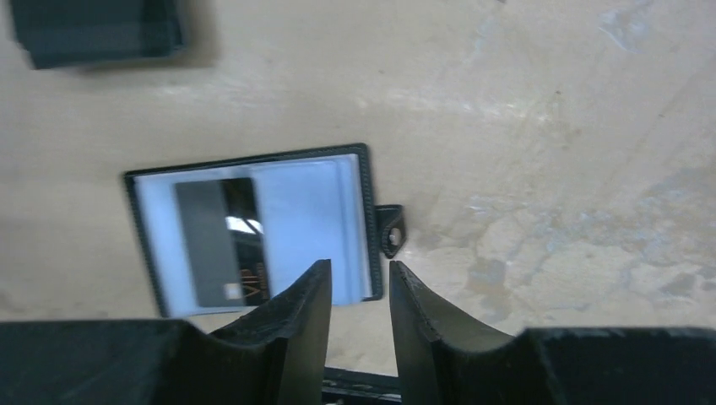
How far ahead of the fingertips is the card holder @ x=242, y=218, measured along the gripper's pointing direction, in inches? Roughly is fine. Use a full sentence. The remaining forward travel before the fingers are even with the card holder is 3 in.
lateral offset of the card holder from the gripper fingers, in inches? Roughly is fine. Use a full sentence. The off-center distance of the card holder from the gripper centerline is 3 in left.
